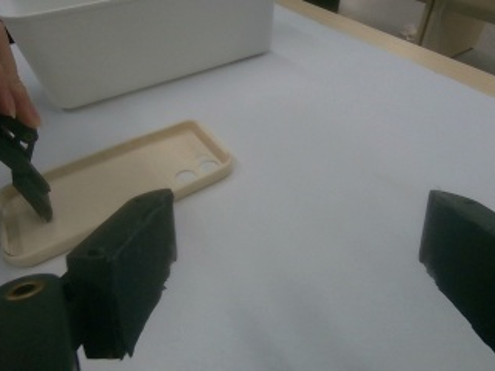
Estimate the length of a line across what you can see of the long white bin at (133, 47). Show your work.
Real size ≈ 24.5 cm
Edge pixels: (23, 54), (259, 54)
Apparent size = 259 - 23 = 236 px
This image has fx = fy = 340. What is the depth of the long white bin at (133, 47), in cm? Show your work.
Depth = focal length · real size / apparent size = 340 · 24.5 / 236 = 35.3 cm
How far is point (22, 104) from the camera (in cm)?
19.7
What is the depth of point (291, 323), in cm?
19.2
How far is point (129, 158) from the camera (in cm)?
29.1
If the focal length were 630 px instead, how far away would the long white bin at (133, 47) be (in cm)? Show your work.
Depth = focal length · real size / apparent size = 630 · 24.5 / 236 = 65.4 cm
